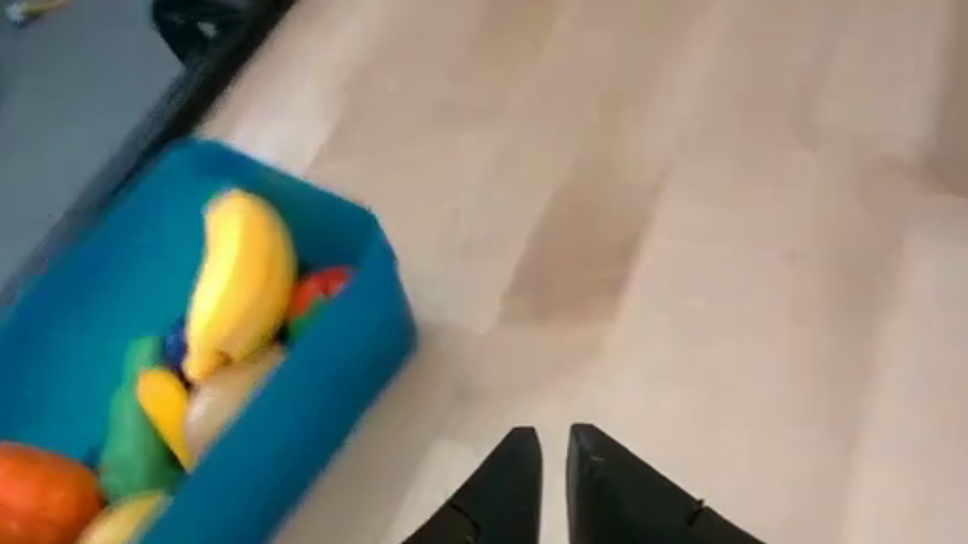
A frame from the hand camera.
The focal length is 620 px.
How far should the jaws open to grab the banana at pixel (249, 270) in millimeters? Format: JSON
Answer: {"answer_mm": 34}
